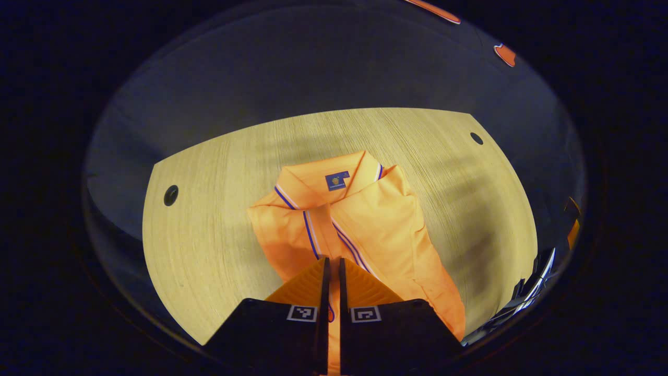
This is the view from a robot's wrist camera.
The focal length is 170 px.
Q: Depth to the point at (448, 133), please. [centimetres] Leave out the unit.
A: 33.0
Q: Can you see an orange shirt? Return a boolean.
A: true
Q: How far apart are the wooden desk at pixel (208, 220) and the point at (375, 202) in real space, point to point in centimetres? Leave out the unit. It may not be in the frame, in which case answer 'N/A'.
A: 29.5
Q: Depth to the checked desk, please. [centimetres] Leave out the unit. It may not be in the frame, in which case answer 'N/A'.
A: N/A
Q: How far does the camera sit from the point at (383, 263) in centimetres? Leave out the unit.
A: 20.0
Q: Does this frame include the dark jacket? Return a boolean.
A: false
